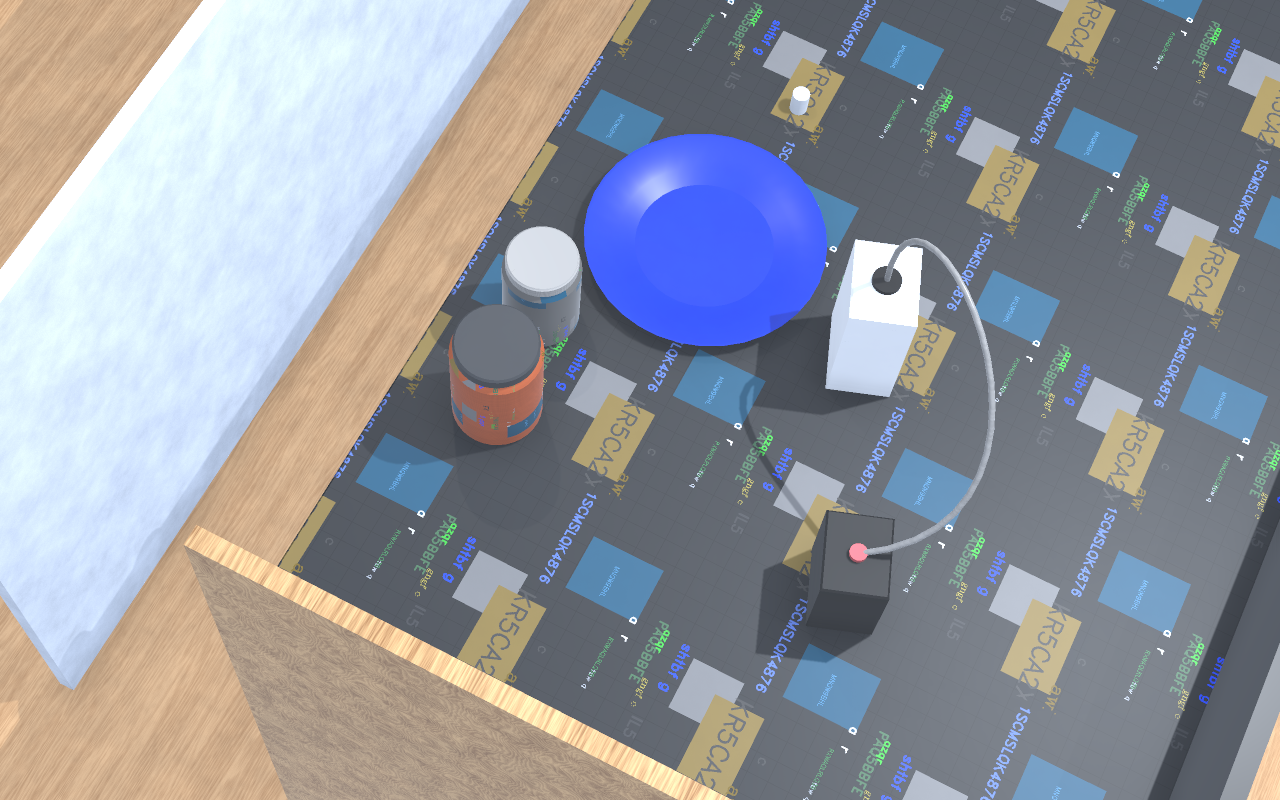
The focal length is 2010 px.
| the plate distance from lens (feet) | 7 |
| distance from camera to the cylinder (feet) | 7 |
